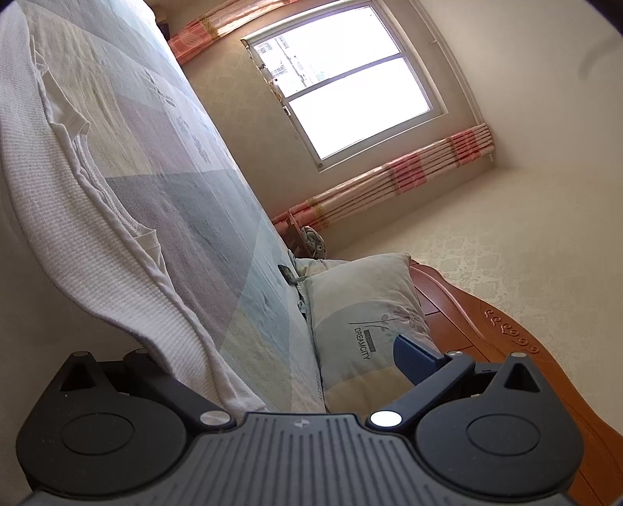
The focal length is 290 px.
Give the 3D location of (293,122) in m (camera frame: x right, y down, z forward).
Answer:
(-0.072, -1.199, 2.192)

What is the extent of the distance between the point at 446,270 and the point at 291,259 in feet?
2.814

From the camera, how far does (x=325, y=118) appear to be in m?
2.286

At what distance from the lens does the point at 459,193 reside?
2.294m

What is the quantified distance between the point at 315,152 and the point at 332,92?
59.5cm

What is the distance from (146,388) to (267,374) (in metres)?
0.383

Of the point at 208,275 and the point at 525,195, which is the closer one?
the point at 208,275

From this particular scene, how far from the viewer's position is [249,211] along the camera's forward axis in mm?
992

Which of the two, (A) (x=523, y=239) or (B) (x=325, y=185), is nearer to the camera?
(A) (x=523, y=239)

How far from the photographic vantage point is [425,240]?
6.246ft

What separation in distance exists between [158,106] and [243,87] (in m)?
1.908

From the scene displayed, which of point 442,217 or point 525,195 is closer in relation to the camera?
point 525,195

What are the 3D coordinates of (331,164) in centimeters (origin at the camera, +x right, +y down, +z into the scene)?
(25.3, -89.2, 238.1)

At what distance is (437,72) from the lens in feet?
6.811

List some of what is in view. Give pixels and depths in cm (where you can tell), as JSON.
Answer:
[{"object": "pillow", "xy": [362, 311], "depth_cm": 78.1}, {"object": "shirt", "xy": [78, 218]}, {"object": "wooden headboard", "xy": [506, 331], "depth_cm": 83.3}]

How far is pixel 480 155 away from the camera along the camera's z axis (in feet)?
7.348

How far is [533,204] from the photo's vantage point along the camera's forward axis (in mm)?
1474

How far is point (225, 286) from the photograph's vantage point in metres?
0.444
